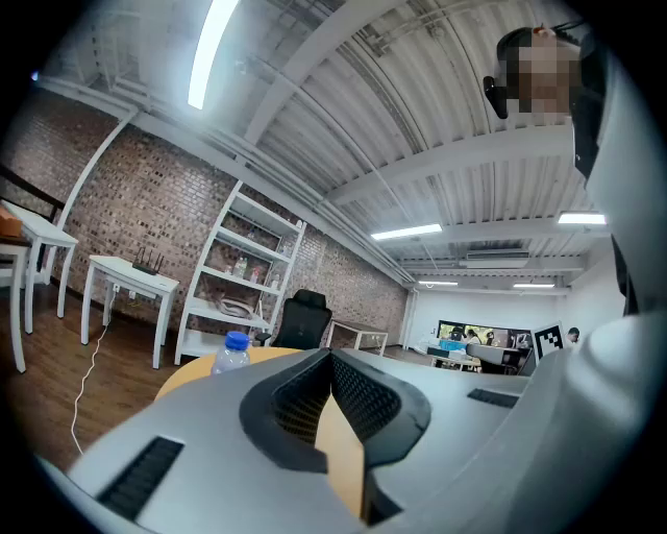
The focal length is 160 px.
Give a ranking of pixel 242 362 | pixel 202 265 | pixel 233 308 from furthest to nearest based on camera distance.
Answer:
1. pixel 233 308
2. pixel 202 265
3. pixel 242 362

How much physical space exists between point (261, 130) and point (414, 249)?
4.104 m

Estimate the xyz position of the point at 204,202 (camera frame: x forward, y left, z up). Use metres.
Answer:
(1.671, 1.675, 0.835)

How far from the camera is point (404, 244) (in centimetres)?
338.5

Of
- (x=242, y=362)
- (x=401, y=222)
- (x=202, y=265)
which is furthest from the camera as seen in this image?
(x=401, y=222)

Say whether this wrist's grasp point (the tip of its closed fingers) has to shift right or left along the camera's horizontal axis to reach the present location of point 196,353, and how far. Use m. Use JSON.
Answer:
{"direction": "left", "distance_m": 1.315}

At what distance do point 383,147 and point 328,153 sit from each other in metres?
0.739

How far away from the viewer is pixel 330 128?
155.5 centimetres

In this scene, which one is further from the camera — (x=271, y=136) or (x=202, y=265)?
(x=271, y=136)

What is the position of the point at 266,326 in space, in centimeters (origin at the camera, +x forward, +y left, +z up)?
(166.3, 74.7, -69.9)

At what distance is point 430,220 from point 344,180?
1.775 meters

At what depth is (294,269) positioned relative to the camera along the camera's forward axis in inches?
102.87

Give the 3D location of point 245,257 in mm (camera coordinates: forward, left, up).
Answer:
(2069, 1219, 126)

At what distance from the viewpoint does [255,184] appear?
212.9cm

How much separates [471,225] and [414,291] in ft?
11.966

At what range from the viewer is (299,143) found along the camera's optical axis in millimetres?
1835

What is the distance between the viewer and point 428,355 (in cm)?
144.1

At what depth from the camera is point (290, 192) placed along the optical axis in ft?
8.119

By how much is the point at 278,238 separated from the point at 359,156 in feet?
5.523

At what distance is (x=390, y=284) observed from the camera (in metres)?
4.941

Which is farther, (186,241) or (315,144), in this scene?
(315,144)

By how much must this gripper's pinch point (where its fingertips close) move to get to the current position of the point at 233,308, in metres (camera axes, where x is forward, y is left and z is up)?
(1.353, 1.025, -0.388)

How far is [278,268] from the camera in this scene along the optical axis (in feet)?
7.815

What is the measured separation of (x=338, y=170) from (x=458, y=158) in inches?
63.40

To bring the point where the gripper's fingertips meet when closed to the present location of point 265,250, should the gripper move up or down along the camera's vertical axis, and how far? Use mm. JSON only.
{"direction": "up", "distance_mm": 220}

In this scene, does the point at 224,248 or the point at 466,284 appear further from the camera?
the point at 466,284

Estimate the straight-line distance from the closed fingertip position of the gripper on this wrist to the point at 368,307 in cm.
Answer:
421.7
